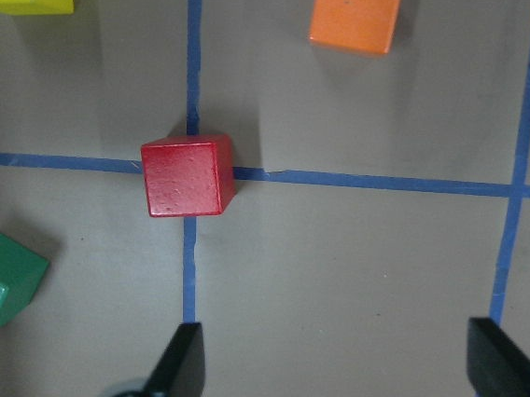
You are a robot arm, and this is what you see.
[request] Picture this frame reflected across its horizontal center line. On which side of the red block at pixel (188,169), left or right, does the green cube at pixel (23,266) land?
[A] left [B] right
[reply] A
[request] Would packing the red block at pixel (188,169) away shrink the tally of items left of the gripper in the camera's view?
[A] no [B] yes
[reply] B
